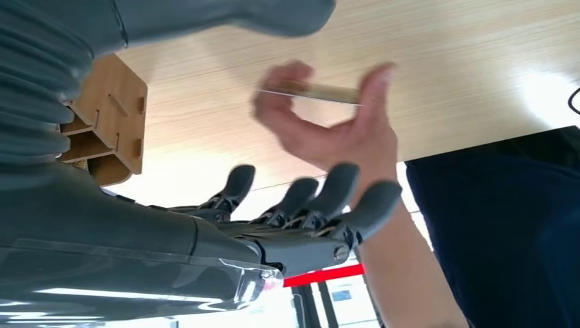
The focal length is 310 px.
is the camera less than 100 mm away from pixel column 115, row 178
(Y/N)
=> N
